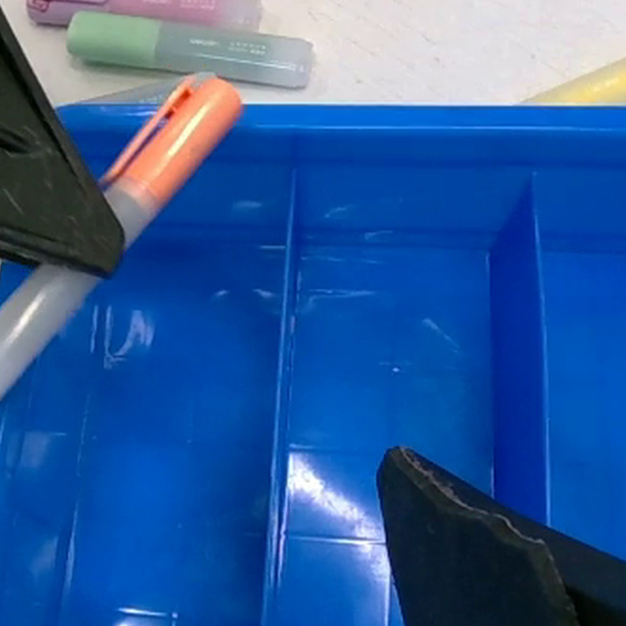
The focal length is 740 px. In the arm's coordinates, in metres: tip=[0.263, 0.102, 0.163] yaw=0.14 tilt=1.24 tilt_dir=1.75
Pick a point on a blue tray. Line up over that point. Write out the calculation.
Blue tray: pixel (150, 560)
Where the gripper would land: (225, 554)
Gap right in the image: about -0.029 m
Gap up in the image: about -0.002 m
Image right, in the arm's axes = (cos(yaw), sin(yaw)) = (cos(0.14), sin(0.14)) = (0.990, 0.140)
Image up, in the arm's axes = (-sin(yaw), cos(yaw)) = (-0.140, 0.990)
Move = gap right * image right + gap up * image up = -0.029 * (0.990, 0.140) + (-0.002) * (-0.140, 0.990) = (-0.028, -0.006) m
Target = tip + move = (0.263, 0.102) + (-0.028, -0.006) = (0.235, 0.096) m
Distance to move = sqrt((-0.028)^2 + (-0.006)^2) = 0.029 m
Lined up to begin with (within 0.02 m)? 0.029 >= 0.02, so no
